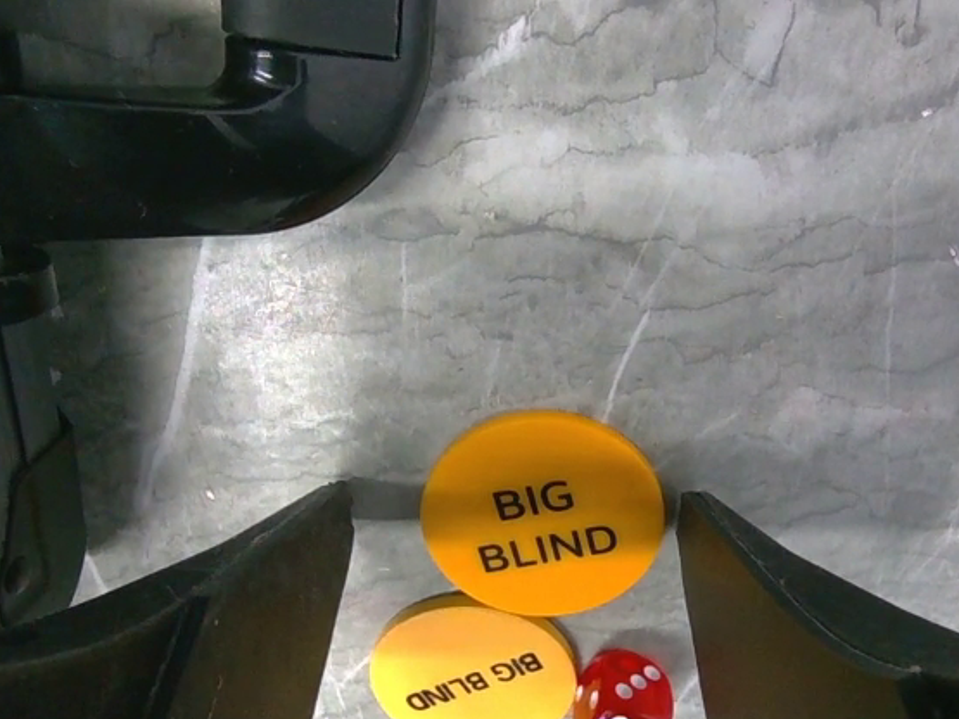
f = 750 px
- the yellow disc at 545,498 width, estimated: 48mm
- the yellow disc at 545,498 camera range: 148mm
